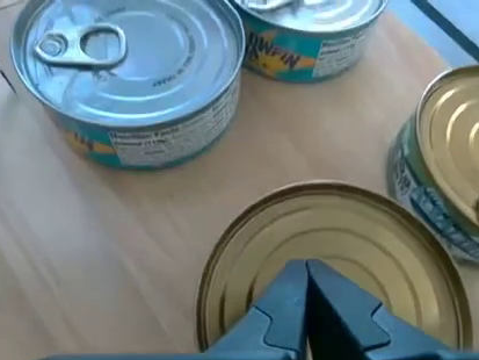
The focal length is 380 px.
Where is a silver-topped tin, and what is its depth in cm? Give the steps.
Location: (129, 70)
Edges: (22, 84), (238, 84)
Size in the image = 238 - 22 = 216 px
Actual size ~ 7.6 cm
Depth = focal length * actual size / size in the image = 380 * 7.6 / 216 = 13.4 cm
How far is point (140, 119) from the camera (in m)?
0.131
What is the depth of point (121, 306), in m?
0.178
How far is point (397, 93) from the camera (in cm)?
19.4
